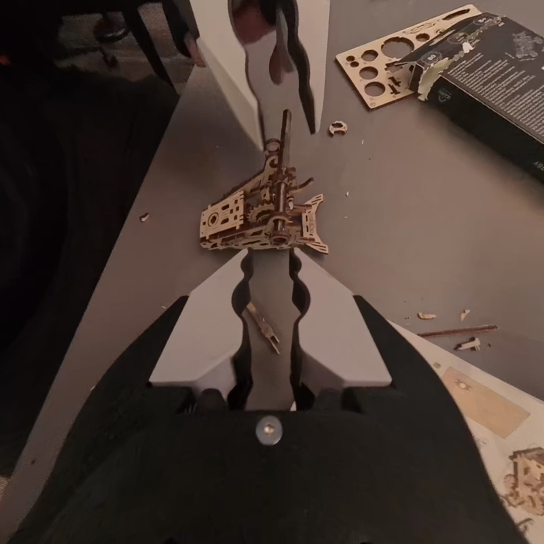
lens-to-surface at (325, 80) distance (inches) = 10
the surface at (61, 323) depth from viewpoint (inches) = 8
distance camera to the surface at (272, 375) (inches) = 7
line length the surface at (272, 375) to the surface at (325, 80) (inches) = 12
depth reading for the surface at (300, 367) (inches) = 3
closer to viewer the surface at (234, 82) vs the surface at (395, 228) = surface at (234, 82)
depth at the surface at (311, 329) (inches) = 3
